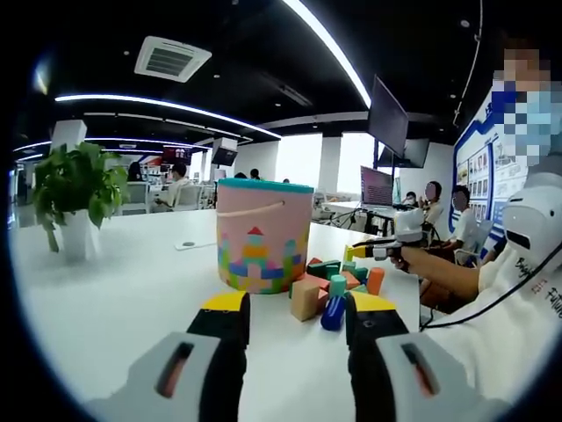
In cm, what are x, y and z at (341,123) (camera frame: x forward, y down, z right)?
(464.9, -255.4, 134.3)

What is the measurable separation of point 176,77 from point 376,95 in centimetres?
274.9

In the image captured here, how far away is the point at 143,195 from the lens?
190.6cm

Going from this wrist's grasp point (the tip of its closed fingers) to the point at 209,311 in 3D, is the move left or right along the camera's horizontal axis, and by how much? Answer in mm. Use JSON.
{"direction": "left", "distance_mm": 42}

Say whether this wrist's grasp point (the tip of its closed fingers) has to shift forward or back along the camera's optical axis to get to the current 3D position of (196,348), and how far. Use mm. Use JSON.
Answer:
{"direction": "back", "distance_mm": 77}

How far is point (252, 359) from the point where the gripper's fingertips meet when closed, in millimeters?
139

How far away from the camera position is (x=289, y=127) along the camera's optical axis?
545.8 cm

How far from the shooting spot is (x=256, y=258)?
30.6 centimetres

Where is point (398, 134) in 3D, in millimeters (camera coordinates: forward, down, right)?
(1041, -553, 722)

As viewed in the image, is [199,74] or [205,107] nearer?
[199,74]

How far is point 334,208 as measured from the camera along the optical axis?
2372 mm

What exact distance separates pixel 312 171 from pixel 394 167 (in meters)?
3.865

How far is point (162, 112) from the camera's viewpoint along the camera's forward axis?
3.468 metres

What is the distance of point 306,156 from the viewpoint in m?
5.413

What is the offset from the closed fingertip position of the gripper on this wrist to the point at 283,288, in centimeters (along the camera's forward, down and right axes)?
(20.6, 9.0, -1.7)

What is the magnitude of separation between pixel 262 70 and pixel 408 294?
3451 millimetres

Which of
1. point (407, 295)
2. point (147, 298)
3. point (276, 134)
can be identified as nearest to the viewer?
point (147, 298)

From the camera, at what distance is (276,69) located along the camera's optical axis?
94.88 inches

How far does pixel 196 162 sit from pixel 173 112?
2.432m

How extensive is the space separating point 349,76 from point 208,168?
5.340 m

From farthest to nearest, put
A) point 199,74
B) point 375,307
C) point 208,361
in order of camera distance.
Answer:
point 199,74
point 375,307
point 208,361

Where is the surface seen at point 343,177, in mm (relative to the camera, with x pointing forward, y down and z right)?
(4764, -994, 1347)

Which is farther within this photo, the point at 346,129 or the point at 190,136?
the point at 190,136

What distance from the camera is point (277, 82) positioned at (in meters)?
2.817

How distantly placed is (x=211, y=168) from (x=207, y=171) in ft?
1.437

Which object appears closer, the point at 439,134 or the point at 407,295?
the point at 407,295

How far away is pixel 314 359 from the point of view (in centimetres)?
17.6
